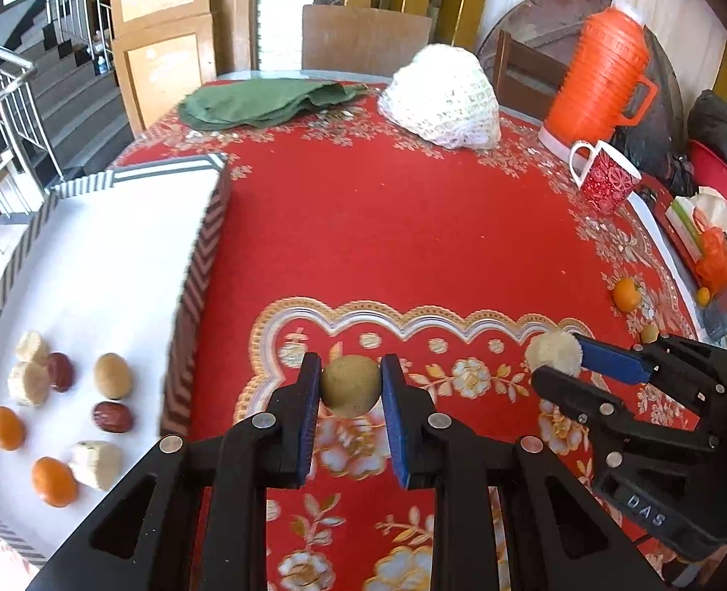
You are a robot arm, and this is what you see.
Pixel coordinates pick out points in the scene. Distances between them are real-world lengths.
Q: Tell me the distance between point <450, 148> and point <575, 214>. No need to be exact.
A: 19 centimeters.
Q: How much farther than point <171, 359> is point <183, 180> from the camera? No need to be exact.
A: 10 centimeters.
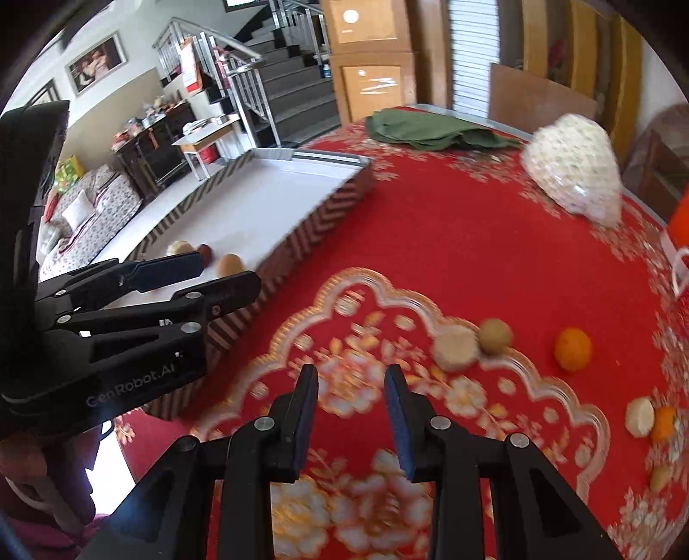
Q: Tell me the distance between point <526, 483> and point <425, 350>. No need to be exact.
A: 14 centimeters.
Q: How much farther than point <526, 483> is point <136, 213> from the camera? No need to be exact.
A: 219 centimeters.
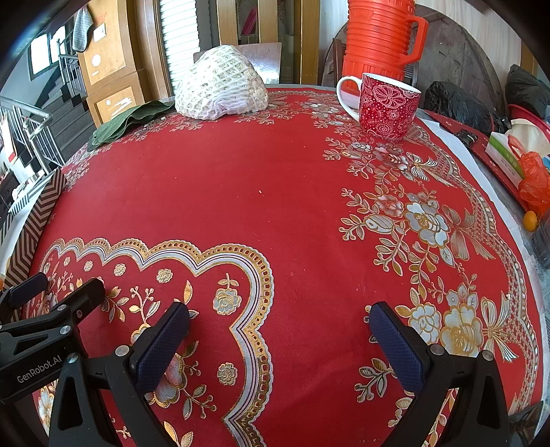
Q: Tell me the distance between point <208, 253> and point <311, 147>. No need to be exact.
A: 16 centimeters.
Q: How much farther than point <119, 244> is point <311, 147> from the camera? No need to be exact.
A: 7 centimeters.
